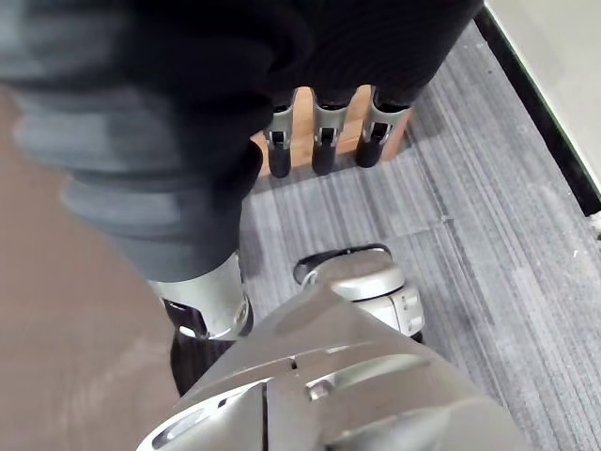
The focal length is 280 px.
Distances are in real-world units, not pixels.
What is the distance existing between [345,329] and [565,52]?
729mm

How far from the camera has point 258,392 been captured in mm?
82

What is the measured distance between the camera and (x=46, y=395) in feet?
0.709

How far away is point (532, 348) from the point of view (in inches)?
20.35

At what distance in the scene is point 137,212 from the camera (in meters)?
0.060

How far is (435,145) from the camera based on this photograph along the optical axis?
626 millimetres

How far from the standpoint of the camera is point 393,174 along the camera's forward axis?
2.048 feet

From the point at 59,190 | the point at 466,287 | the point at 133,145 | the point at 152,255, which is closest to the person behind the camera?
the point at 133,145

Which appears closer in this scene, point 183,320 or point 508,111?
point 183,320

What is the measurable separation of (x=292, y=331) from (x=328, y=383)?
23 mm

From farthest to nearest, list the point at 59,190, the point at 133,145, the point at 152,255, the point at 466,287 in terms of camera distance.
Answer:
the point at 466,287 > the point at 59,190 > the point at 152,255 > the point at 133,145

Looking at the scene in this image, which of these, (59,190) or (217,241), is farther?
(59,190)

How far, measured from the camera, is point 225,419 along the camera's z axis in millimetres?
79

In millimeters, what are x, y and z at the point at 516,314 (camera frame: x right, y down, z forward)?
(420, 148, 533)

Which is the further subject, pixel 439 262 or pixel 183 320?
pixel 439 262

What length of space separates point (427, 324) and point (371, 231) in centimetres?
20.9

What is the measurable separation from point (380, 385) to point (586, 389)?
68.9 centimetres

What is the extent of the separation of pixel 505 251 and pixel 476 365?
226 millimetres

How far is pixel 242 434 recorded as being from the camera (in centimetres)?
7.4

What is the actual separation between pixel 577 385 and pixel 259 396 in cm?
69.8

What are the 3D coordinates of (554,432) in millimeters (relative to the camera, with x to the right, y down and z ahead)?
(455, 343, 480)

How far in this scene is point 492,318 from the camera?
536 millimetres

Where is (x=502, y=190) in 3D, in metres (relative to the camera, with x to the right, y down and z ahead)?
(0.432, -0.093, 0.585)
